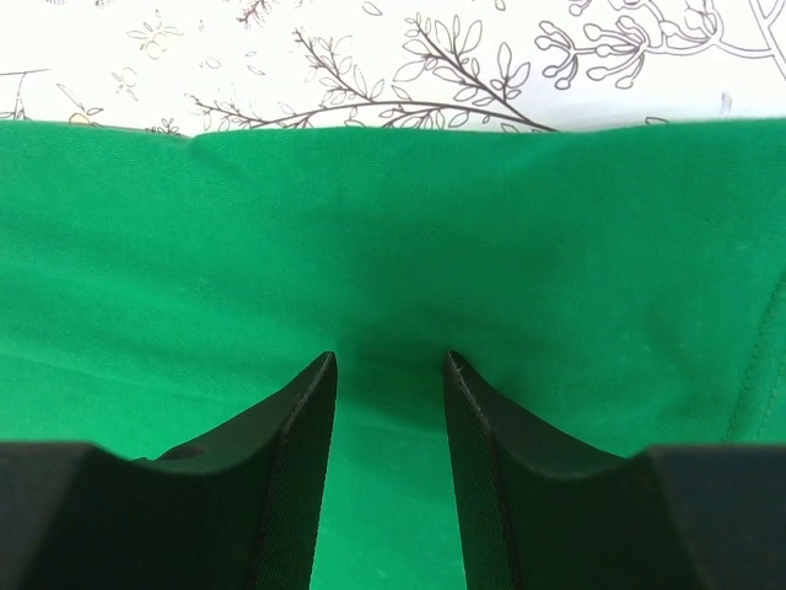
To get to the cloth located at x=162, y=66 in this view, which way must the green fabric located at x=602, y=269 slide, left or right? left
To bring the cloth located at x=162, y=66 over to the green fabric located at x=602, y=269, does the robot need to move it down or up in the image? down
